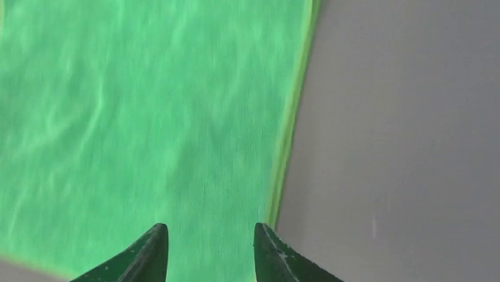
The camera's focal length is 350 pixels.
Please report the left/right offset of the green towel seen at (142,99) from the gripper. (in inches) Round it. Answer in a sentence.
Measured left/right from the fingertips, the green towel seen at (142,99) sits 2 inches left.
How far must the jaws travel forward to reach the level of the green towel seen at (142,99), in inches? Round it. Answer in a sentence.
The gripper's remaining advance to be level with the green towel seen at (142,99) is 6 inches.
